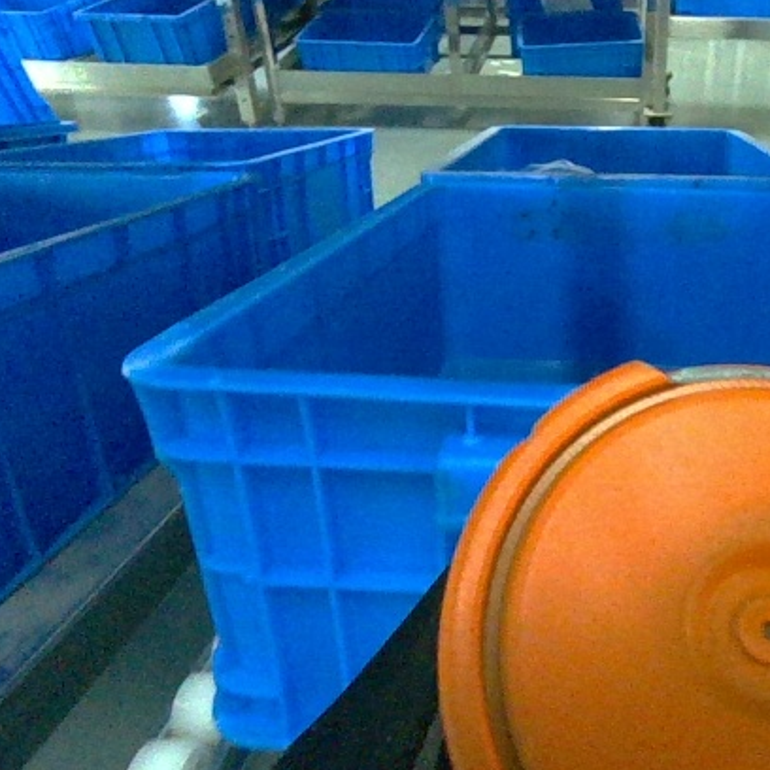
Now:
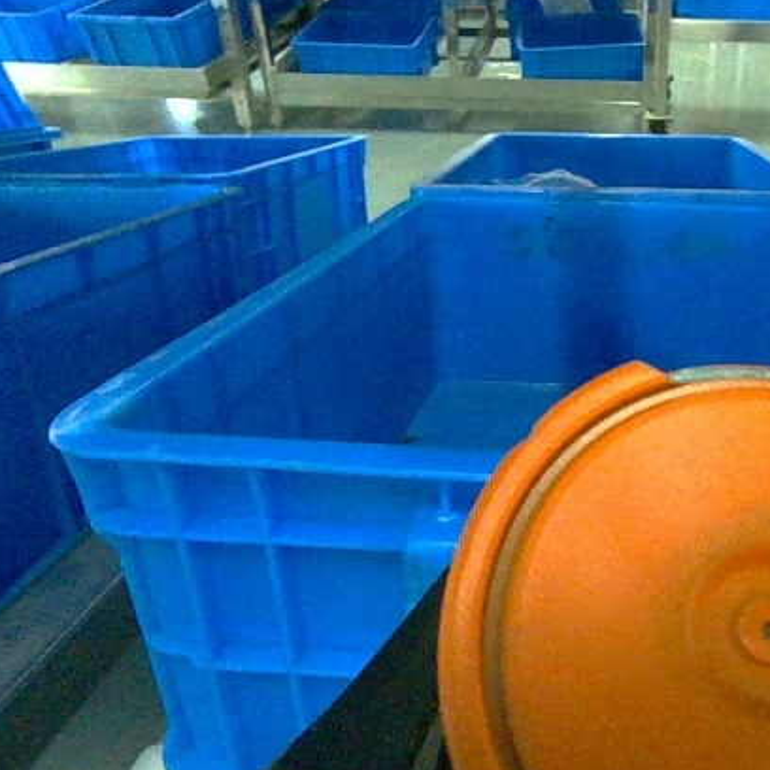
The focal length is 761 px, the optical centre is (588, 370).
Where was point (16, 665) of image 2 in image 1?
[70, 600]
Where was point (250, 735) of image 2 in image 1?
[292, 647]
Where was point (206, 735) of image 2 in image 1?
[253, 648]
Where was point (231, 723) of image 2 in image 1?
[276, 635]
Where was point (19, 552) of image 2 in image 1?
[64, 506]
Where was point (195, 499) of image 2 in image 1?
[248, 428]
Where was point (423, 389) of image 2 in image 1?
[434, 365]
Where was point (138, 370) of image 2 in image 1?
[191, 322]
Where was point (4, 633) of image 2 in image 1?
[57, 574]
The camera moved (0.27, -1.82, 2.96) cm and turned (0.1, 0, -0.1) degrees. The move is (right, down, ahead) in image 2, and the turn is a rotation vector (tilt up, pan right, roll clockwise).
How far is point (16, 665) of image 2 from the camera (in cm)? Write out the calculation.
Match in image 1: (70, 600)
Lens distortion: small
Without the rotation = (70, 600) rotated by (-0.1, 0, 0.1) degrees = (69, 601)
Shift in y = 601 - 665 = -64 px
Pixels from centre = 601 - 370 = 231 px
Depth = (focal length * move down - pixels from centre * move ahead) / shift = (761 * (-1.82) - 231 * 2.96) / (-64) = (-1385.02 - 683.76) / (-64) = -2068.78 / (-64) = 32.3 cm
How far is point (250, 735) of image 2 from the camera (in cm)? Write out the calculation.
Match in image 1: (292, 647)
Lens distortion: small
Without the rotation = (292, 647) rotated by (-0.1, 0, 0.1) degrees = (291, 648)
Shift in y = 648 - 735 = -87 px
Pixels from centre = 648 - 370 = 278 px
Depth = (focal length * move down - pixels from centre * move ahead) / shift = (761 * (-1.82) - 278 * 2.96) / (-87) = (-1385.02 - 822.88) / (-87) = -2207.9 / (-87) = 25.4 cm
